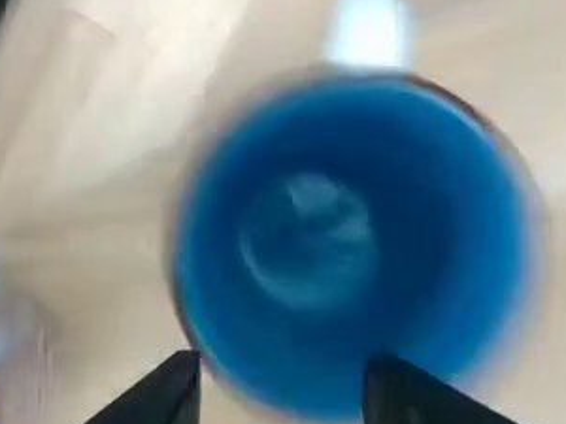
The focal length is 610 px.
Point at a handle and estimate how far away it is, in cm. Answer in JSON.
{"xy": [370, 21], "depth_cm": 28.6}
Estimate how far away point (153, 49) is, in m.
0.29
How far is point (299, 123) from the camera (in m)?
0.16
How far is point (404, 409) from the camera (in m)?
0.09
